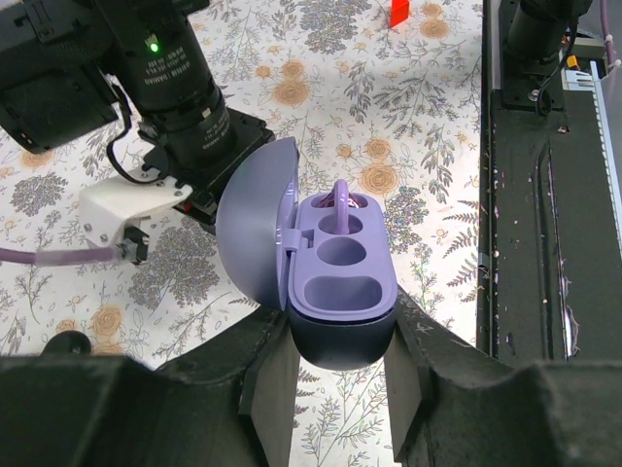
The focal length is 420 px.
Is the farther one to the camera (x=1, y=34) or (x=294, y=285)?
(x=1, y=34)

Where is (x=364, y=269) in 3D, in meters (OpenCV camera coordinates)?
(0.014, 0.009, 0.105)

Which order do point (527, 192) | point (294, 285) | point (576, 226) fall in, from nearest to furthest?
point (294, 285)
point (576, 226)
point (527, 192)

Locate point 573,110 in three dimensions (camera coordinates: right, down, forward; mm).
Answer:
(308, -145, 463)

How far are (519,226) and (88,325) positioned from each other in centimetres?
43.5

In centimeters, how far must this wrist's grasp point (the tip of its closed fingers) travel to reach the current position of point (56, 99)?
20.9

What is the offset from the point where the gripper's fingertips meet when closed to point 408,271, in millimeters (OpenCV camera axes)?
(84, 17, 253)

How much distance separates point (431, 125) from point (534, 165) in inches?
4.89

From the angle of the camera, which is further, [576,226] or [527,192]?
[527,192]

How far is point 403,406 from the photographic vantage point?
0.083 m

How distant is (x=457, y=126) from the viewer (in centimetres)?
47.7

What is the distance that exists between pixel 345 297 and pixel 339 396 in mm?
282

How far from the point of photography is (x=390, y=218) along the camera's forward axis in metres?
0.432

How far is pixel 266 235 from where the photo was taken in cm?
10.1

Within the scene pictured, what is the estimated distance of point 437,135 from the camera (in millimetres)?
474

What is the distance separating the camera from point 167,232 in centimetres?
45.7

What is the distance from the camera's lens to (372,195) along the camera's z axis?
0.448 metres

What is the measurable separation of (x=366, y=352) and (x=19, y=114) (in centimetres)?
24.8

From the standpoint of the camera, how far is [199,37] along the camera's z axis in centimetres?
60.6

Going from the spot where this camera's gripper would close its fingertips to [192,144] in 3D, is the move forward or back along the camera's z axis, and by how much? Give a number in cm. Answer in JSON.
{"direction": "forward", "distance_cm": 15.5}

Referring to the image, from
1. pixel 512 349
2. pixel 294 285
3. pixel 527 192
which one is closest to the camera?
pixel 294 285

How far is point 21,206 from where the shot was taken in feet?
1.635

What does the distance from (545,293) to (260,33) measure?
1.628ft

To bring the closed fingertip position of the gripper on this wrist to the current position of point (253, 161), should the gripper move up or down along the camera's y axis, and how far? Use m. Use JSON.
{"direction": "up", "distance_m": 0.040}

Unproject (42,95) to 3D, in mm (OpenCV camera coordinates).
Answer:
(-149, -77, 246)

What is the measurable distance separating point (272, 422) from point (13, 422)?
5.8cm

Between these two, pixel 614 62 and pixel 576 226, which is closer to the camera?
pixel 576 226
